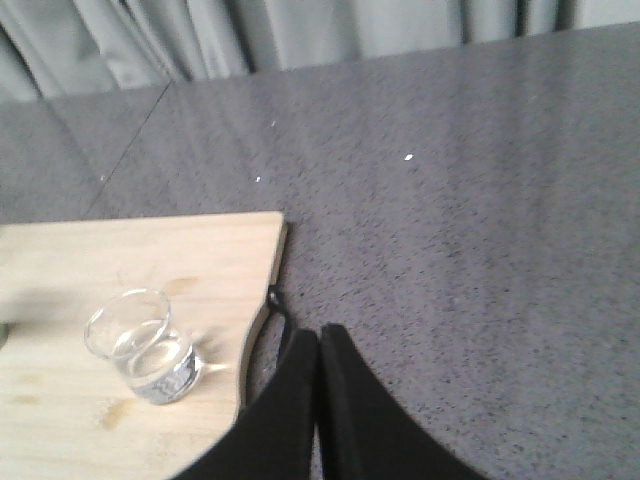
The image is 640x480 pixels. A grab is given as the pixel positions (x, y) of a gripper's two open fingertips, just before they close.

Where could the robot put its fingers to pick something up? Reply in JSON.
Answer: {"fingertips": [[91, 387], [195, 313]]}

